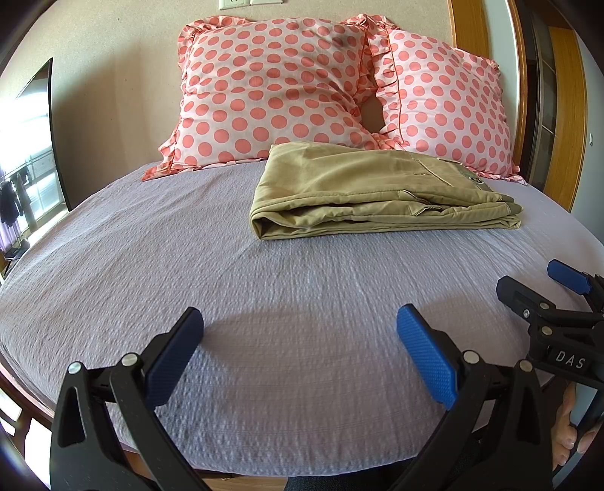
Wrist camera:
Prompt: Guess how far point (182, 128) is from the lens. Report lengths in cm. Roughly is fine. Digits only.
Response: 37

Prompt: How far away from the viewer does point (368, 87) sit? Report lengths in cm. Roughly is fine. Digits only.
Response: 46

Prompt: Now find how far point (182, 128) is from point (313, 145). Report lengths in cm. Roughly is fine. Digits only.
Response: 27

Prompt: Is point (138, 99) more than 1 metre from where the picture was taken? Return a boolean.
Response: false

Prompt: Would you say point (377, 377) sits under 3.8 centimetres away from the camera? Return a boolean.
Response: false

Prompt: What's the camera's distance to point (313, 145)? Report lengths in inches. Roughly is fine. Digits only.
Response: 13

